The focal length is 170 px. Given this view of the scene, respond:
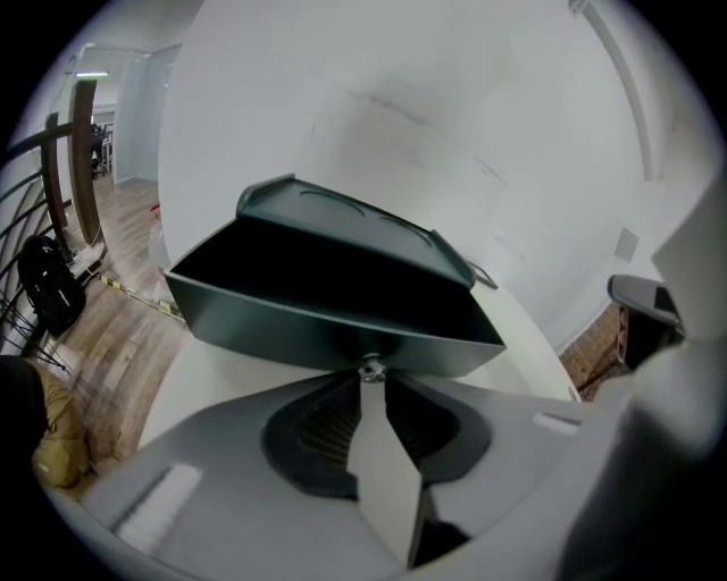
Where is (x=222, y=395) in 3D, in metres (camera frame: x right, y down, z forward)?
(-0.111, 0.083, 0.098)

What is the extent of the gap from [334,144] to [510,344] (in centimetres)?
60.2

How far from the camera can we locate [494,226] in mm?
469

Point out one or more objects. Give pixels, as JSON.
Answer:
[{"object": "small silver knob", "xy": [372, 364]}]

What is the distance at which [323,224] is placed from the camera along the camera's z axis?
0.445 ft

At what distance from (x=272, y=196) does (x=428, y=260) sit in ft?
0.551

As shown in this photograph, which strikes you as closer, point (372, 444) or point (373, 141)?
point (372, 444)

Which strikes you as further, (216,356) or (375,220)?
(375,220)

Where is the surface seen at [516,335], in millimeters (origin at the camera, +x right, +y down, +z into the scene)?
(373, 112, 333)

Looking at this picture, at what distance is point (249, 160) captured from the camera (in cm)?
32.8

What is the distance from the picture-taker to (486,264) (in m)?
0.567

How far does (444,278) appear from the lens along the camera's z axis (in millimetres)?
166

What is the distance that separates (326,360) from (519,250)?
776mm

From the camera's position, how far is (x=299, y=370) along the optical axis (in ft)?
0.453

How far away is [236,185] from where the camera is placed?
363mm

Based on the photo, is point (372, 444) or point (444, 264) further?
point (444, 264)

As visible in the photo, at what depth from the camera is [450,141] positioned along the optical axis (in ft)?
1.054

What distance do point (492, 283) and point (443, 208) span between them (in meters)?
0.287
